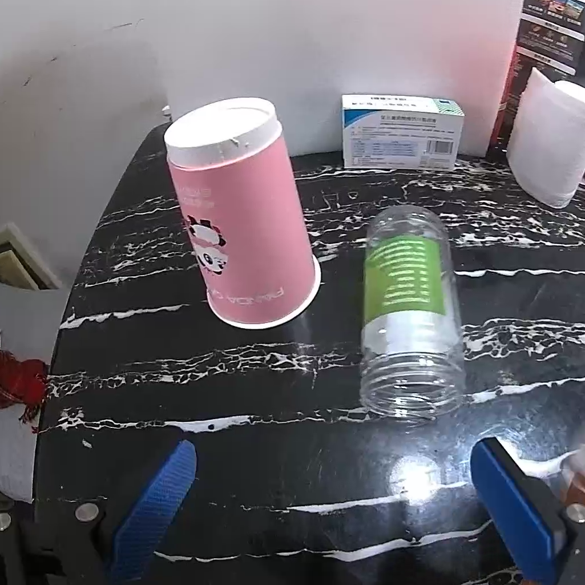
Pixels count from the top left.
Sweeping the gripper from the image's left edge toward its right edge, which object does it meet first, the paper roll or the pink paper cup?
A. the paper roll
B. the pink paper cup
B.
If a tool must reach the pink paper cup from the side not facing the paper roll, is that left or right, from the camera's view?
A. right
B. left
B.
